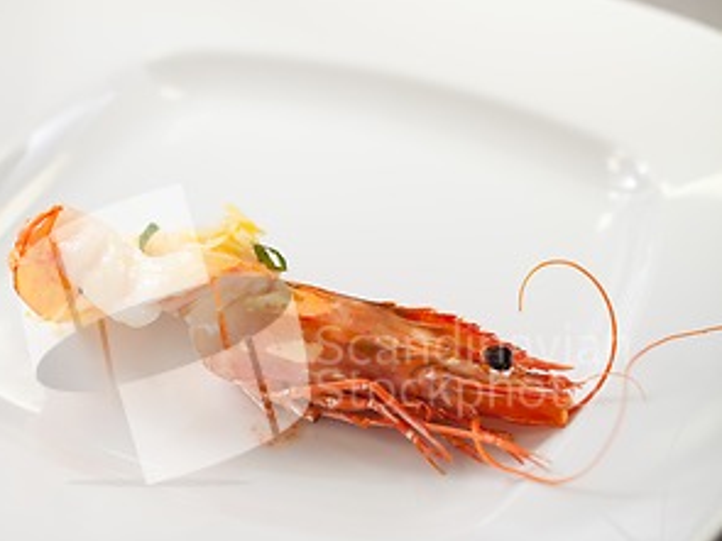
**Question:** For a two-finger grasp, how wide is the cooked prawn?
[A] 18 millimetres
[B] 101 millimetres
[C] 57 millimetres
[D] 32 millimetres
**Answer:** [D]

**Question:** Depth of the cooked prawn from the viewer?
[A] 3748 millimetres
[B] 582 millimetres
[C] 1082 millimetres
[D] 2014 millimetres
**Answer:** [B]

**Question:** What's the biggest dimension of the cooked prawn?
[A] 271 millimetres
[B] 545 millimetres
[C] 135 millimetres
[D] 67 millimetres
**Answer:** [C]

